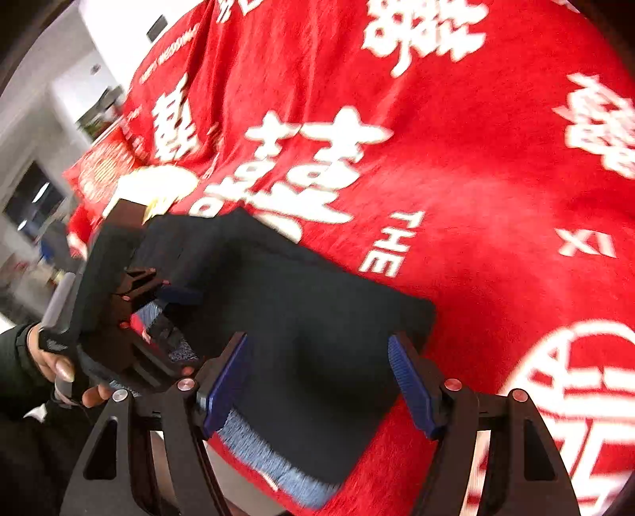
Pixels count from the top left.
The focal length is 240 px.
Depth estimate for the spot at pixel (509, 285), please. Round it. approximately 0.18m
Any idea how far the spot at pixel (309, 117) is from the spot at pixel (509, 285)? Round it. approximately 0.41m
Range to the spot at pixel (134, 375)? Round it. approximately 0.11m
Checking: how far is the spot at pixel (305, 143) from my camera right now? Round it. approximately 0.42m
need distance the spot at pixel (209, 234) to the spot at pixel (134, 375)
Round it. approximately 0.23m
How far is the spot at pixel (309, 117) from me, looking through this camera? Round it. approximately 0.39m
